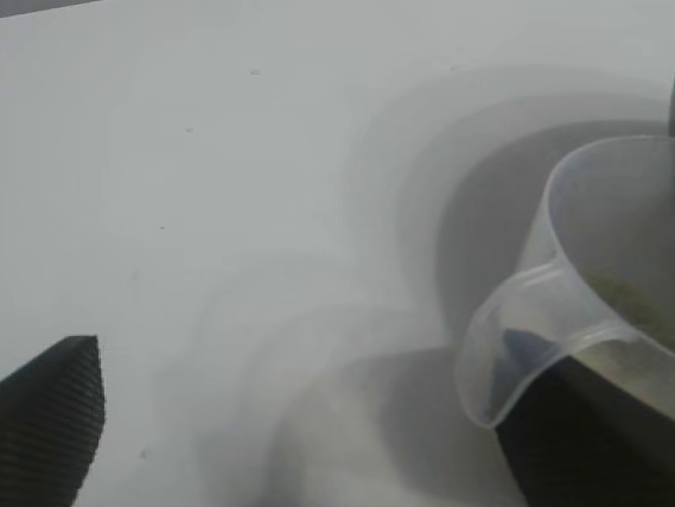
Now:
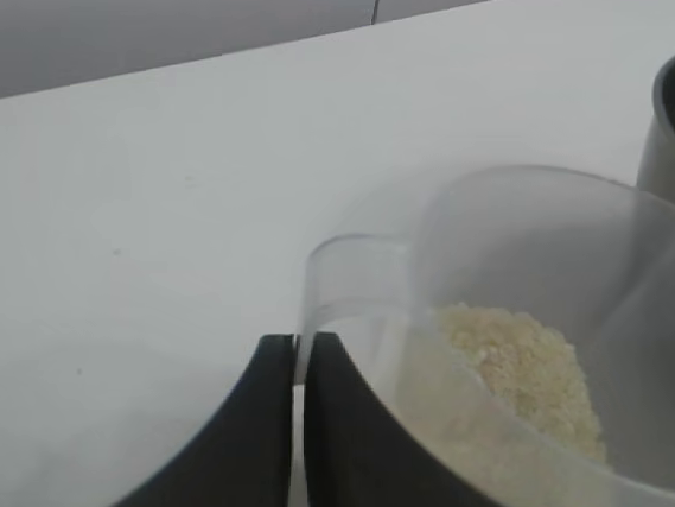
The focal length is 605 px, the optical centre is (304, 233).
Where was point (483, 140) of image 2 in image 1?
[536, 36]
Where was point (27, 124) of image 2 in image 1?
[88, 12]
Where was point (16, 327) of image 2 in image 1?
[80, 184]
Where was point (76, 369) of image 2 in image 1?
[135, 222]
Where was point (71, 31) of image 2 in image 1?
out of view
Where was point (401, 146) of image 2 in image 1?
[451, 40]
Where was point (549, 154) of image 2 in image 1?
[605, 50]
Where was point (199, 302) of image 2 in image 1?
[248, 171]
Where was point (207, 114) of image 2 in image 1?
[258, 6]
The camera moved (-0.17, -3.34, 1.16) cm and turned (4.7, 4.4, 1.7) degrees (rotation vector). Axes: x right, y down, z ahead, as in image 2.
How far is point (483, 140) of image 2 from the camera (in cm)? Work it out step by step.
In image 1: (536, 36)
Lens distortion: small
Without the rotation = (536, 36) rotated by (-4.7, -4.4, -1.7) degrees = (475, 88)
Shift in y = 88 - 140 = -52 px
Pixels from centre = 88 - 233 = -145 px
Depth = (focal length * move down - pixels from centre * move ahead) / shift = (605 * (-3.34) - (-145) * 1.16) / (-52) = (-2020.7 - (-168.2)) / (-52) = -1852.5 / (-52) = 35.6 cm
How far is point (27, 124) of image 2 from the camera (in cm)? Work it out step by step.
In image 1: (88, 12)
Lens distortion: small
Without the rotation = (88, 12) rotated by (-4.7, -4.4, -1.7) degrees = (35, 68)
Shift in y = 68 - 124 = -56 px
Pixels from centre = 68 - 233 = -165 px
Depth = (focal length * move down - pixels from centre * move ahead) / shift = (605 * (-3.34) - (-165) * 1.16) / (-56) = (-2020.7 - (-191.4)) / (-56) = -1829.3 / (-56) = 32.7 cm
